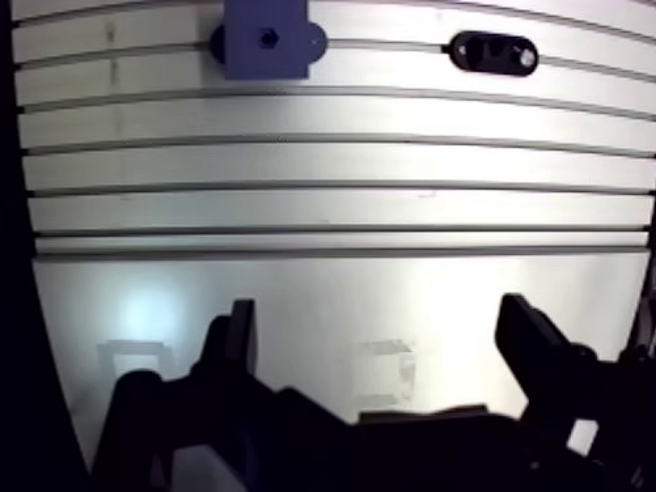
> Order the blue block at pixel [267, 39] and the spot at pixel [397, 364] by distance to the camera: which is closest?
the blue block at pixel [267, 39]
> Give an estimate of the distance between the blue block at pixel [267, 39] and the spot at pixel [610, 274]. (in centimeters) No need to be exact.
roughly 51 cm
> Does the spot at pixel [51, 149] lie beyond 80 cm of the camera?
no
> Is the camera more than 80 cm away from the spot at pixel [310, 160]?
no
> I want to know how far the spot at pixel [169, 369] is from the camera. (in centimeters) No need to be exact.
roughly 58 cm
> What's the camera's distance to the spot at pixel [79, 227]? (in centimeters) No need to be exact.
roughly 53 cm
